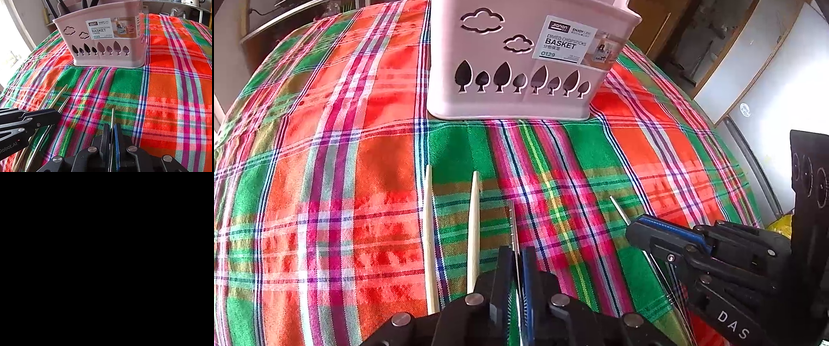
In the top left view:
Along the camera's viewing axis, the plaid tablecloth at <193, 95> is 12.0 cm out.
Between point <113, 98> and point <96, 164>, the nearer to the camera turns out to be point <96, 164>.
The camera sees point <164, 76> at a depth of 15.3 cm.
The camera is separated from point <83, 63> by 22.0 cm.
